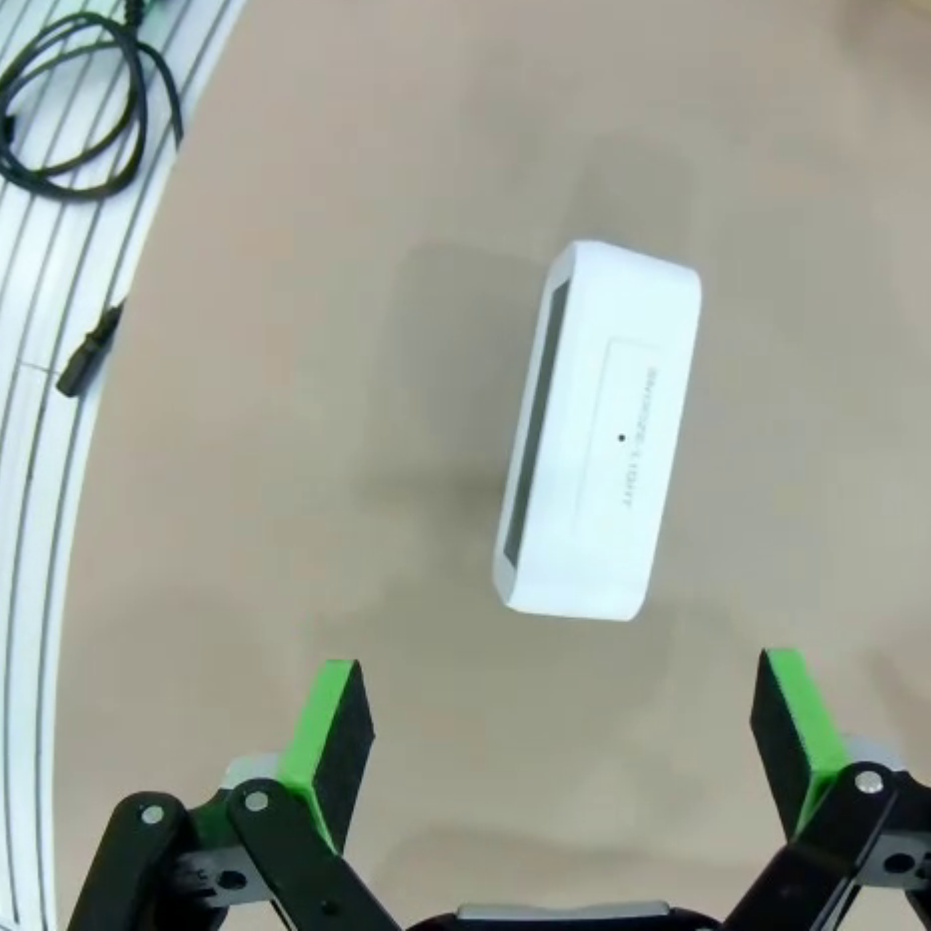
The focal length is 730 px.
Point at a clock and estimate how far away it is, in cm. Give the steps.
Position in the image: (600, 432)
Edge pixels: (563, 616), (631, 253)
Apparent span = sqrt((631 - 563)^2 + (616 - 253)^2) = 369 px
Actual span: about 13.0 cm
Distance from the camera = focal length * actual span / apparent span = 730 * 13.0 / 369 = 25.7 cm
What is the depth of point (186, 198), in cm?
28.4
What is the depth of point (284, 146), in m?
0.289
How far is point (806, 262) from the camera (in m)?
0.328
